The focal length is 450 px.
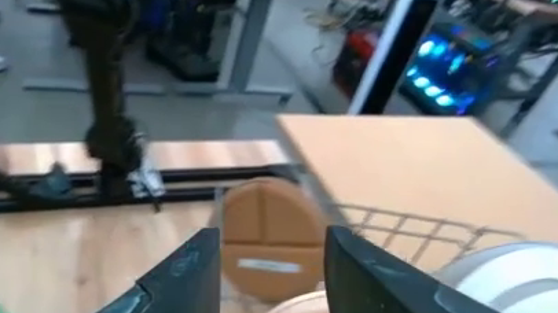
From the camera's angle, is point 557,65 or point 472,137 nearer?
point 472,137

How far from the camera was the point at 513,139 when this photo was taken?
3073 mm

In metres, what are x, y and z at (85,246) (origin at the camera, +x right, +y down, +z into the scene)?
(-0.309, 0.144, 0.677)

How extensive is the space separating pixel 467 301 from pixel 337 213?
2.808 feet

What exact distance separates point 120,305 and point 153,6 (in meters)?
2.687

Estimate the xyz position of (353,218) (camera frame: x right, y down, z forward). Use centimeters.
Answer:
(14.8, 12.7, 91.9)

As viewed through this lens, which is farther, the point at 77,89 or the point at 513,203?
the point at 77,89

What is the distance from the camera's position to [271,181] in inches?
23.93

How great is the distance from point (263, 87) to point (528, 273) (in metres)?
2.281

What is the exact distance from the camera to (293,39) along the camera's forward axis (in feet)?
11.529

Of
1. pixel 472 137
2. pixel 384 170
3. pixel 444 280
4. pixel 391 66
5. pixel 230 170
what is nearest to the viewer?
pixel 444 280

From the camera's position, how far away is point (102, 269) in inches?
25.68

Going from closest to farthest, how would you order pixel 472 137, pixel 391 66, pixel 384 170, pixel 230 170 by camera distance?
pixel 230 170 < pixel 384 170 < pixel 472 137 < pixel 391 66

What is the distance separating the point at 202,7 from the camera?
228.9 centimetres

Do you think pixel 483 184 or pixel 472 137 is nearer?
pixel 483 184

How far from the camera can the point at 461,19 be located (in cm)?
294.1

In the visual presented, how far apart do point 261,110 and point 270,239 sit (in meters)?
2.051

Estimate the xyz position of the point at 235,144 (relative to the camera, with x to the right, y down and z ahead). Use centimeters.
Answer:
(-10.1, -2.6, 101.1)

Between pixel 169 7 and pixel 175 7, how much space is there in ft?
0.163

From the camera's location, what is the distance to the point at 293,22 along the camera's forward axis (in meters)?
3.834

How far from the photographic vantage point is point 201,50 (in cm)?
250.6

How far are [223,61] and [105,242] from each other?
202.0 cm

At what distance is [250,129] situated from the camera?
2.424 metres
